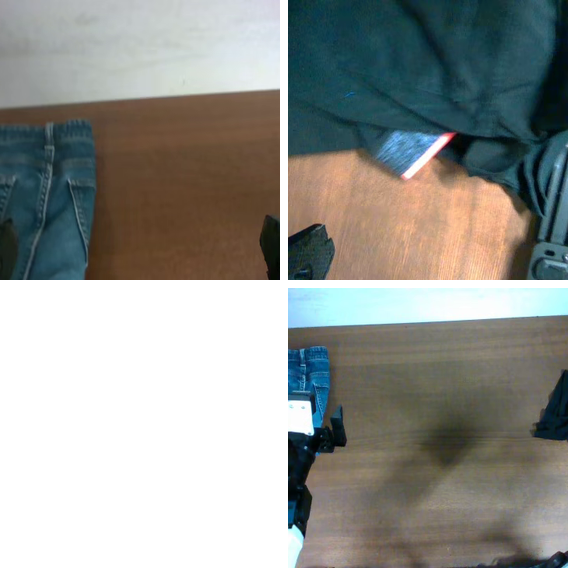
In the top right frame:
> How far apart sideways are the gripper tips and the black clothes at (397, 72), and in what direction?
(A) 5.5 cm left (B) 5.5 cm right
A
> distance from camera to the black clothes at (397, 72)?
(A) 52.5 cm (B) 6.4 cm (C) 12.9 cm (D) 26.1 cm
D
